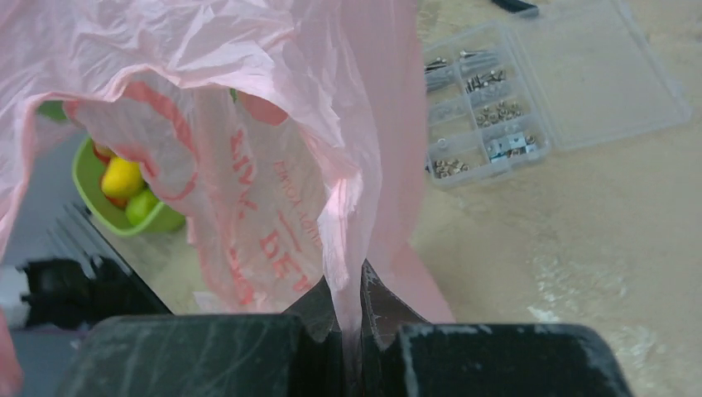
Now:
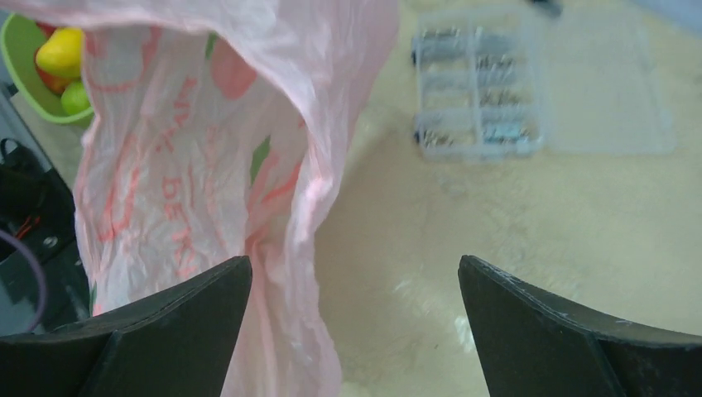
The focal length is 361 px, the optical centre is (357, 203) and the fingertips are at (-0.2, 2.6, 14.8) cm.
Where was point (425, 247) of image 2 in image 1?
[461, 273]
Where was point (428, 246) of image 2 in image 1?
[464, 271]
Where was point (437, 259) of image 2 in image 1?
[474, 282]
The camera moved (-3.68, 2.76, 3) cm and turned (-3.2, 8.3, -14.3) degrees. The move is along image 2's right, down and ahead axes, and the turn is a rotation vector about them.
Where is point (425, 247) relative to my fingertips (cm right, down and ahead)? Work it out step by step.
In image 1: (461, 273)
Lens distortion: small
Corrected for the turn = (461, 273) rotated by (3.2, -8.3, 14.3) degrees = (389, 267)
Disparity in x = 389 − 425 = -36 px
Pixels from centre = 389 − 357 = 32 px
Depth = (focal length × move right − pixels from centre × move ahead) / disparity = (361 × (-3.68) − 32 × 3) / (-36) = (-1328.48 − 96) / (-36) = -1424.48 / (-36) = 39.6 cm
Right of the camera = (x − centre x) × depth / focal length = (425 − 357) × 39.6 / 361 = 7.5 cm
Down from the camera = (y − centre y) × depth / focal length = (247 − 203) × 39.6 / 361 = 4.8 cm
From the fingertips = (right, down, depth) − fingertips = (7.5, 4.8, 39.6) − (-0.2, 2.6, 14.8) = (7.7, 2.2, 24.8) cm
Between the fingers? no
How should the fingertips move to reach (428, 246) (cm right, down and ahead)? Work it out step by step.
In image 1: (464, 271)
Lens distortion: small
Corrected for the turn = (464, 271) rotated by (3.2, -8.3, 14.3) degrees = (392, 266)
Disparity in x = 392 − 428 = -36 px
Pixels from centre = 392 − 357 = 35 px
Depth = (focal length × move right − pixels from centre × move ahead) / disparity = (361 × (-3.68) − 35 × 3) / (-36) = (-1328.48 − 105) / (-36) = -1433.48 / (-36) = 39.8 cm
Right of the camera = (x − centre x) × depth / focal length = (428 − 357) × 39.8 / 361 = 7.8 cm
Down from the camera = (y − centre y) × depth / focal length = (246 − 203) × 39.8 / 361 = 4.7 cm
From the fingertips = (right, down, depth) − fingertips = (7.8, 4.7, 39.8) − (-0.2, 2.6, 14.8) = (8.0, 2.1, 25.0) cm
Between the fingers? no
